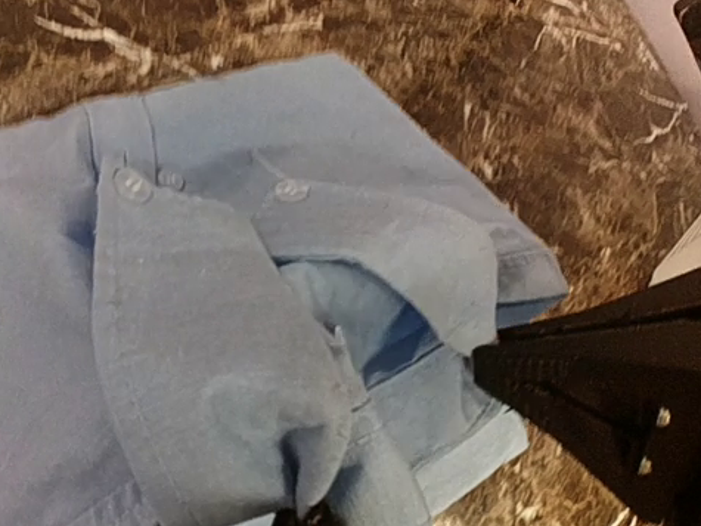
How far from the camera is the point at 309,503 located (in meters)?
0.10

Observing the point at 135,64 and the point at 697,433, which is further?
the point at 135,64

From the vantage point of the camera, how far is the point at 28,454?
0.15 metres

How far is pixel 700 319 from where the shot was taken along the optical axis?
0.12 m

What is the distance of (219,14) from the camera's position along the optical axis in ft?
0.91

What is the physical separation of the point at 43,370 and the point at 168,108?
134 millimetres

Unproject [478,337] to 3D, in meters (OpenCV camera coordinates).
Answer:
(0.042, 0.024, 0.160)

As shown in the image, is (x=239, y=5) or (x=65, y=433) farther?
(x=239, y=5)

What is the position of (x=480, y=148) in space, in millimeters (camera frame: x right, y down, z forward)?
(88, -76, 327)

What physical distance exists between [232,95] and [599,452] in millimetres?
224

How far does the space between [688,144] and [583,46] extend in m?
0.17

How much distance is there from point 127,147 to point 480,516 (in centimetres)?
26.3

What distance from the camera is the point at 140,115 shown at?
0.712 feet

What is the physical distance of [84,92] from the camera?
0.23m

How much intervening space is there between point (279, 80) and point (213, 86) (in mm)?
36

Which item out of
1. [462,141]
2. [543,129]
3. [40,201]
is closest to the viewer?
[40,201]

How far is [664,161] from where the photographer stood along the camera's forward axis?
436 millimetres

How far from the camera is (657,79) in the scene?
19.30 inches

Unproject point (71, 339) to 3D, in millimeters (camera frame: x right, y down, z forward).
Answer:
(-106, 30, 172)

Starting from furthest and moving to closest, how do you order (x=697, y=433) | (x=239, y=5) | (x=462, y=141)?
(x=462, y=141) → (x=239, y=5) → (x=697, y=433)

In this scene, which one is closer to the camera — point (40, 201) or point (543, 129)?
point (40, 201)

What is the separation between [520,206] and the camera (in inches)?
12.89

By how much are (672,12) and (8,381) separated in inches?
30.91
